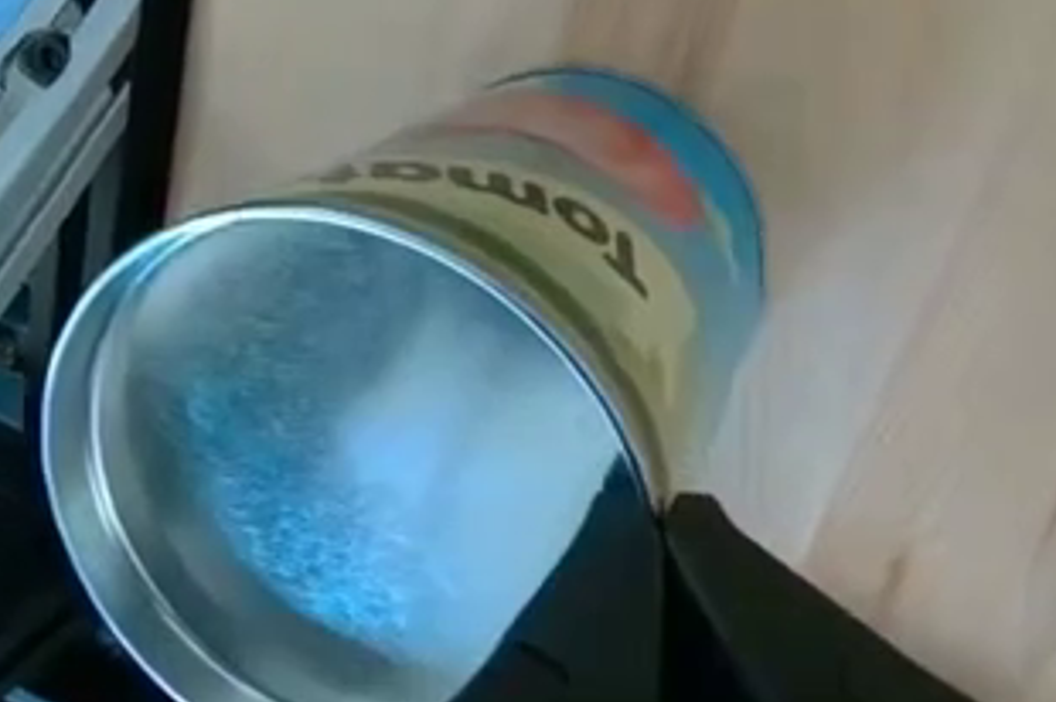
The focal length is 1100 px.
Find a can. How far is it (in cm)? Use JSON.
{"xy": [369, 366], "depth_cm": 12.3}
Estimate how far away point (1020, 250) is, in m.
0.172
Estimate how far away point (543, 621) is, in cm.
7.2
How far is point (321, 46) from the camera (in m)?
0.190
